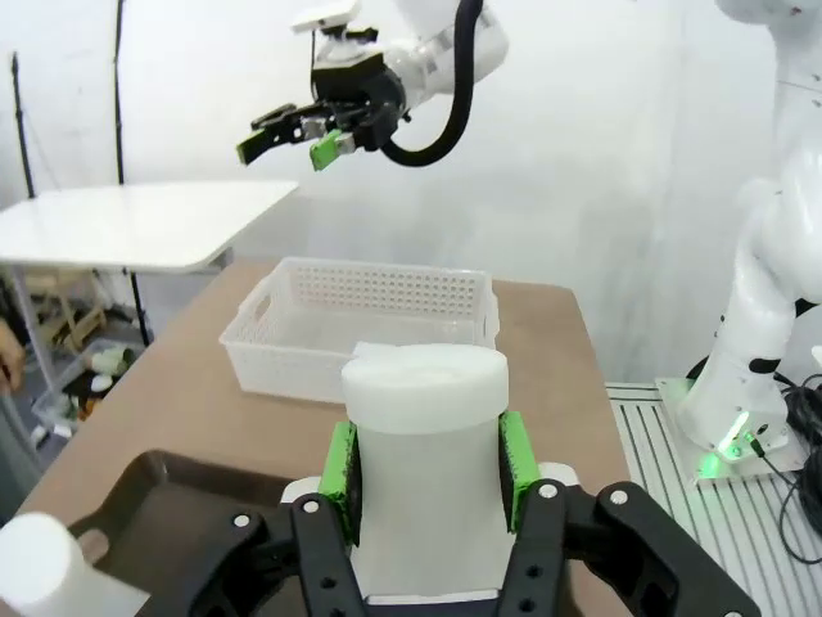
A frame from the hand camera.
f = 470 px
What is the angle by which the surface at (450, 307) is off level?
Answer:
88 degrees
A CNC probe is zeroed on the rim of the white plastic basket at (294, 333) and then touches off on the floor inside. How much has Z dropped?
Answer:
0.073 m
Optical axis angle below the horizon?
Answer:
31 degrees
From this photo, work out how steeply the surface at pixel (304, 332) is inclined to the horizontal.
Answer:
1 degree
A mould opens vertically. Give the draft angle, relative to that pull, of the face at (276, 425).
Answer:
90 degrees
